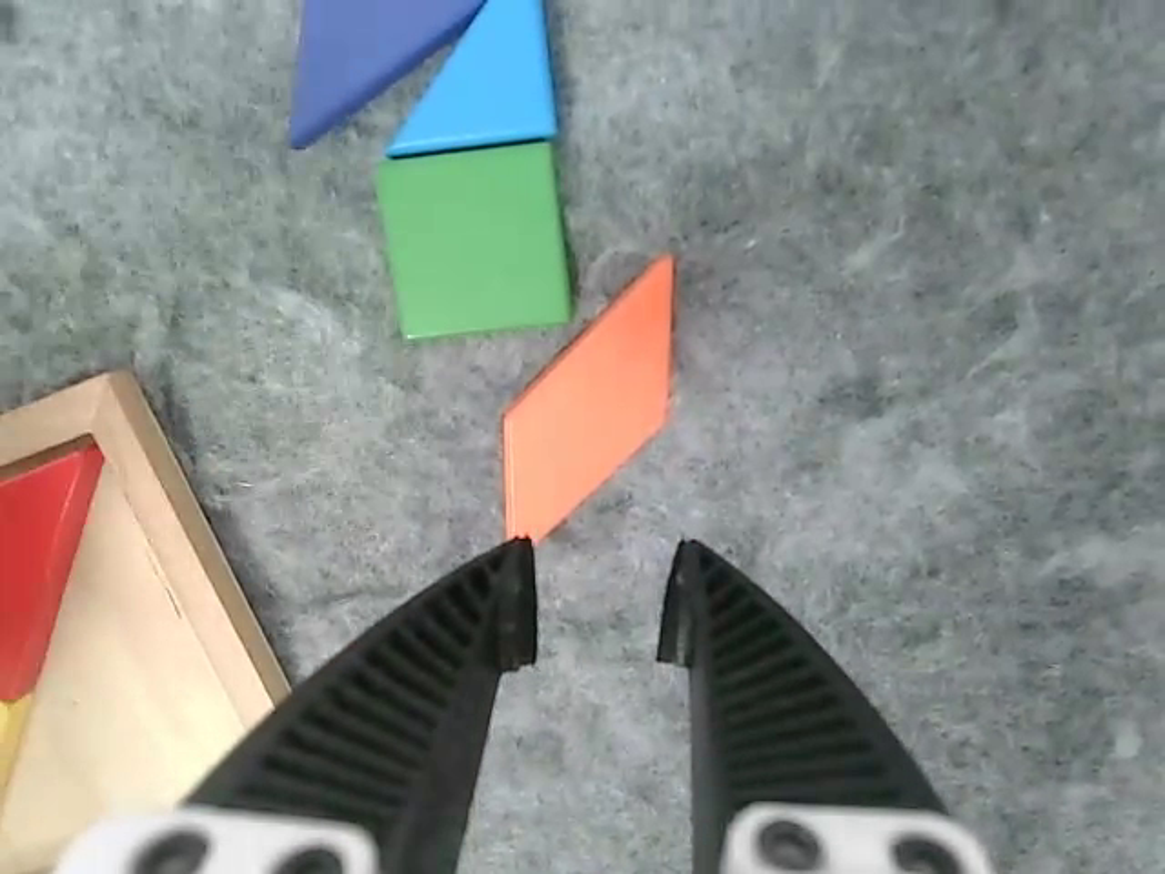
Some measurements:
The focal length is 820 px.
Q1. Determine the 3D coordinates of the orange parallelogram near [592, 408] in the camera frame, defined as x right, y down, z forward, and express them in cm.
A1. -0.1, -0.6, 17.4

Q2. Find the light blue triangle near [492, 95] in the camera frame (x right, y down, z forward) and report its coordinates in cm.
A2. -2.1, -6.7, 16.2

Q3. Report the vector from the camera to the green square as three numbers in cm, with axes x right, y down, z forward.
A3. -2.6, -4.4, 16.5

